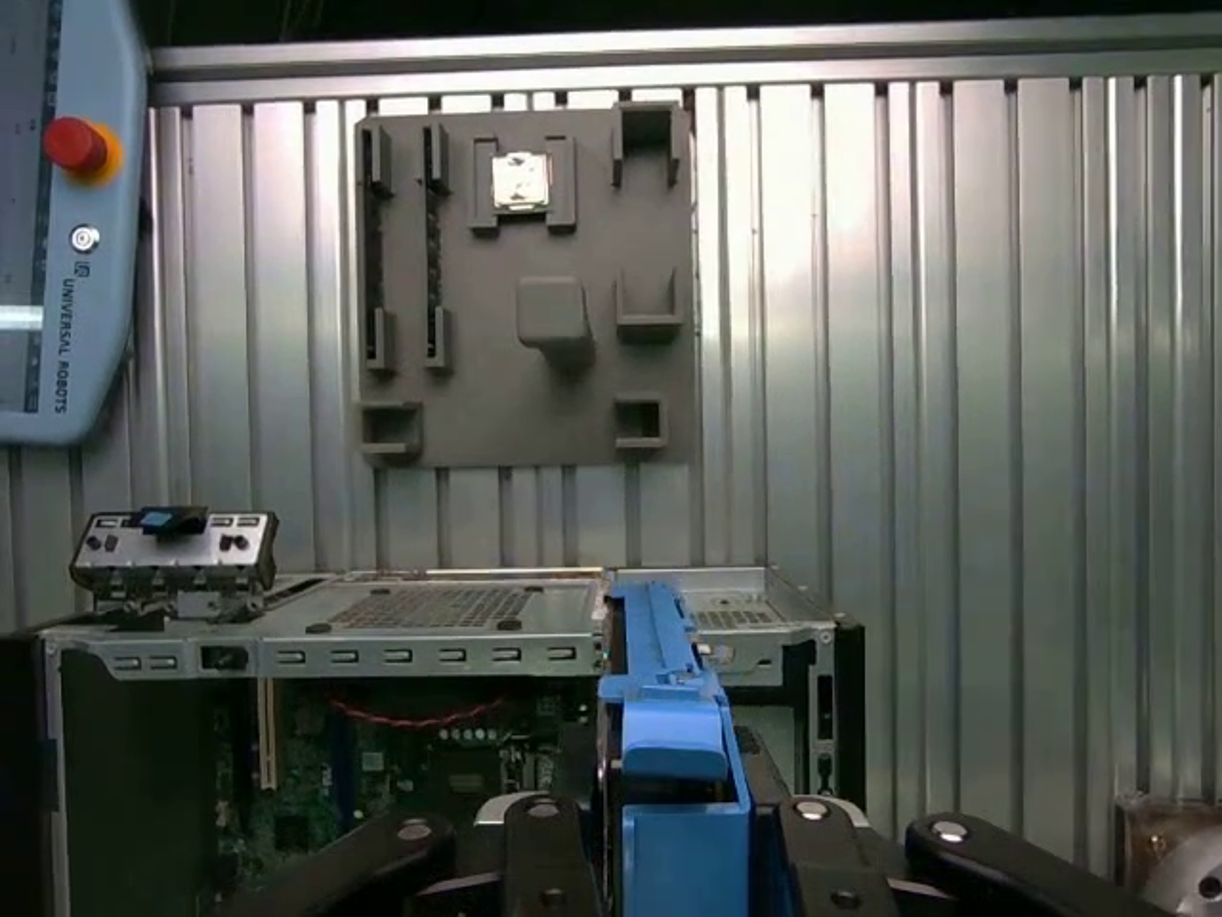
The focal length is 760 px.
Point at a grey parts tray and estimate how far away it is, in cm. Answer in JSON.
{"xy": [527, 335], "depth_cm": 32.5}
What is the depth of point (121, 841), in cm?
36.0
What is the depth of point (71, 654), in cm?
31.8
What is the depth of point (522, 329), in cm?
32.6
